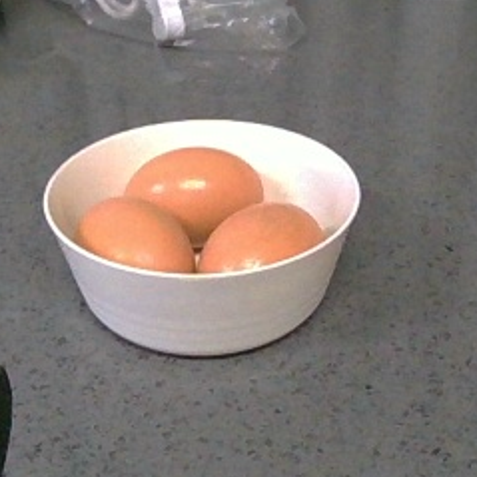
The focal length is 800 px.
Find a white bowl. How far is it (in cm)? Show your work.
Pixel: (188, 314)
Edges: (58, 238), (344, 238)
Span in the image = 344 − 58 = 286 px
Physical span ≈ 10.4 cm
Depth = focal length × physical span ÷ span in the image = 800 × 10.4 ÷ 286 = 29.1 cm
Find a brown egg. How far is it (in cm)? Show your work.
Pixel: (260, 234)
Edges: (202, 249), (314, 221)
Span in the image = √((314 − 202)² + (249 − 221)²) = 115 px
Physical span ≈ 4.3 cm
Depth = focal length × physical span ÷ span in the image = 800 × 4.3 ÷ 115 = 29.9 cm
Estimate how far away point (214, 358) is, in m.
0.294
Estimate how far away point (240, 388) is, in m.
0.280
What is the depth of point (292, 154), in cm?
34.5
